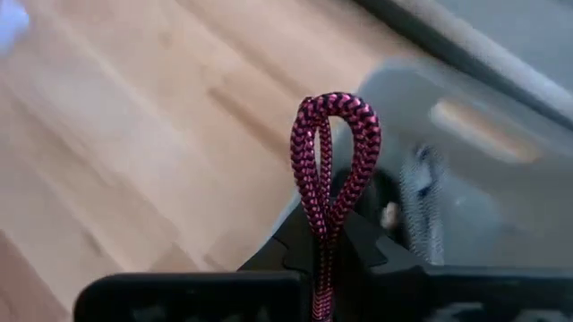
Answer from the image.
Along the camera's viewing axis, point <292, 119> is 23 centimetres out.
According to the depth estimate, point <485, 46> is 24 centimetres from the camera.
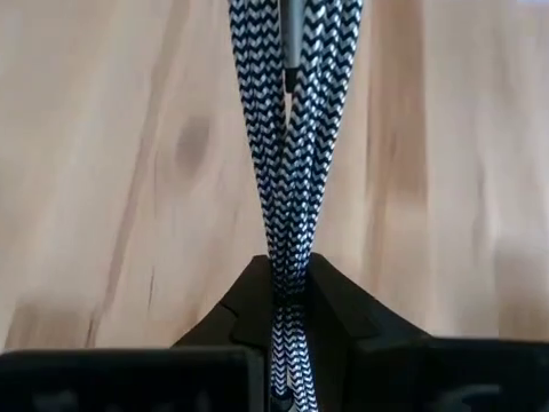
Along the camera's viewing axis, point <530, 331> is 23 centimetres out.
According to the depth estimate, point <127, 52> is 22 centimetres from the camera.
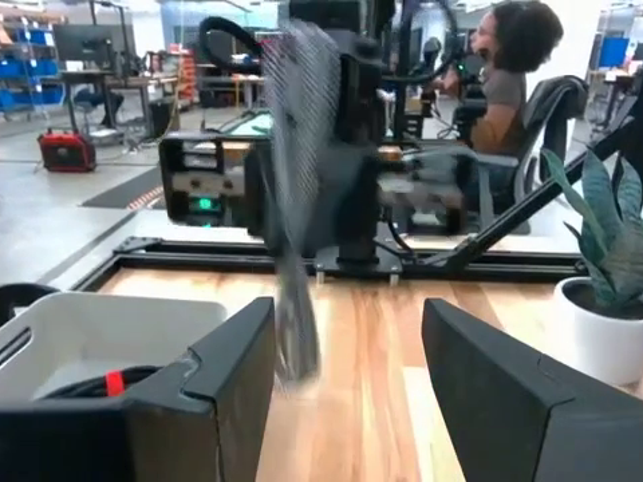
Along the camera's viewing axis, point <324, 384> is 44 centimetres out.
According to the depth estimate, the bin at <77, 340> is 44 centimetres from the camera.
